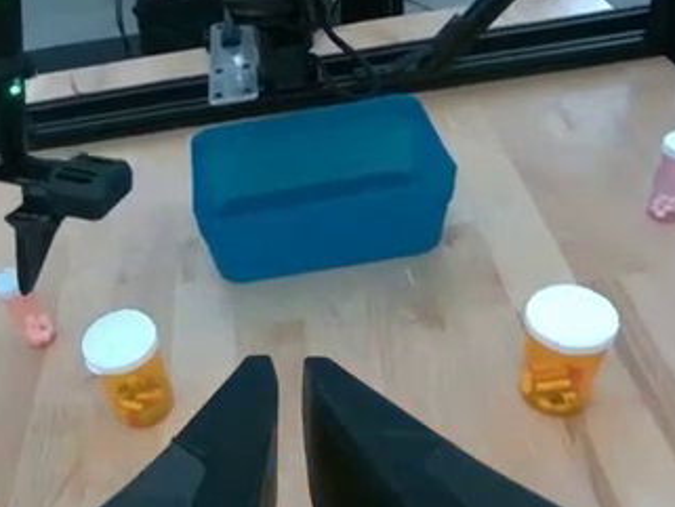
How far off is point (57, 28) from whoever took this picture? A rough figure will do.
Point (57, 28) sits about 305 centimetres away.
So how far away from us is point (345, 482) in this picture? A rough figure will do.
The camera is 8 centimetres from point (345, 482).
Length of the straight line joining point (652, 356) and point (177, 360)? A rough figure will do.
Estimated: 30 centimetres.
